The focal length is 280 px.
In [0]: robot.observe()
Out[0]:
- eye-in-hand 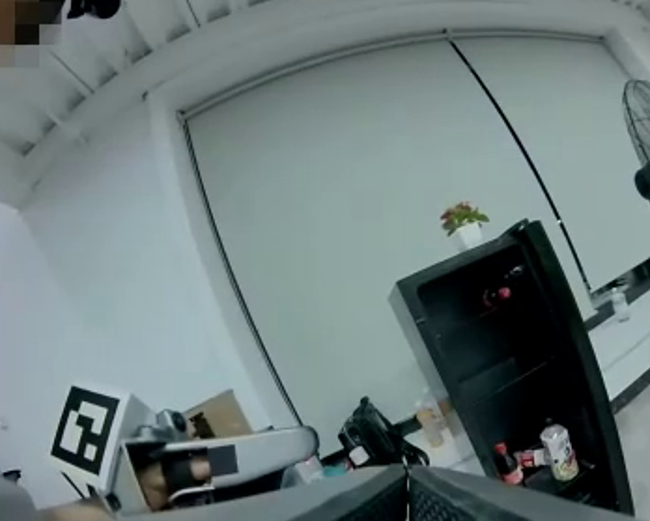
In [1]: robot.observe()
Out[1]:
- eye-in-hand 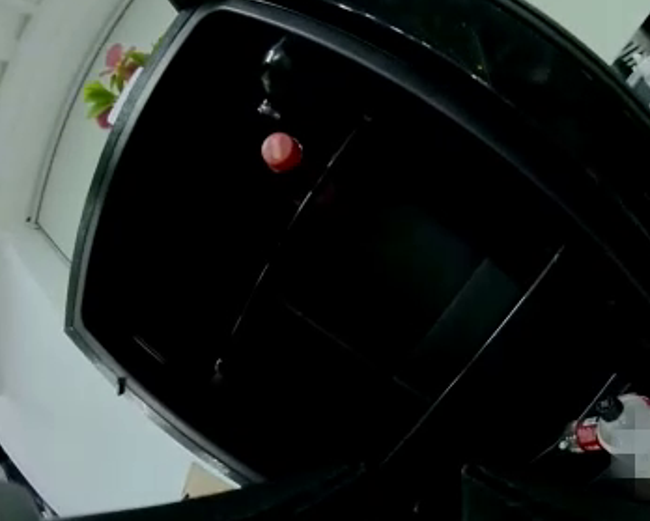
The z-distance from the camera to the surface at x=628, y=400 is 0.18 m.
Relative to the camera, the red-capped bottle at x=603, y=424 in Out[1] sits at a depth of 0.19 m.
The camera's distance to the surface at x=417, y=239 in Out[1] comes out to 0.46 m.
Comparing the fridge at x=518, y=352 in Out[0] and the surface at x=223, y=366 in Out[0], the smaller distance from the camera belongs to the fridge at x=518, y=352 in Out[0].
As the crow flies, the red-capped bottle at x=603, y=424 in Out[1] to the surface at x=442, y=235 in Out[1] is 0.38 m.
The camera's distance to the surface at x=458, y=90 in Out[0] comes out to 1.59 m.
